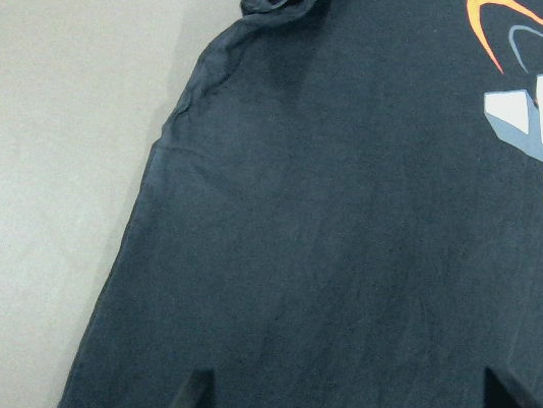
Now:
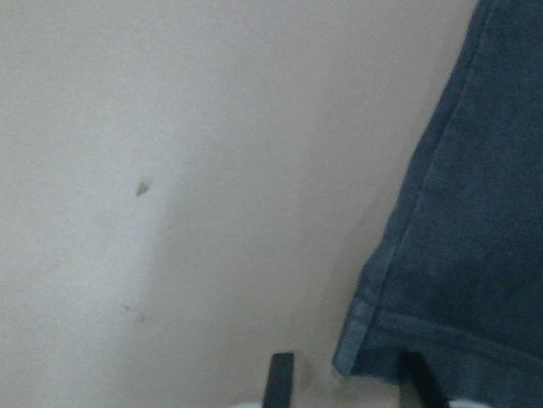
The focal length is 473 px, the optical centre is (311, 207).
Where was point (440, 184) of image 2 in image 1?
out of view
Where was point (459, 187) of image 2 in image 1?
out of view
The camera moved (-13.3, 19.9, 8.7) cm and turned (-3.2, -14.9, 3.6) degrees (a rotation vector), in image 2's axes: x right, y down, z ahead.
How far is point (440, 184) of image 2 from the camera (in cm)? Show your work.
In image 1: out of view, so can't triangulate
Depth ≈ 17.2 cm
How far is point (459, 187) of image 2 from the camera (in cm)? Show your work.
In image 1: out of view, so can't triangulate
Depth ≈ 17.3 cm
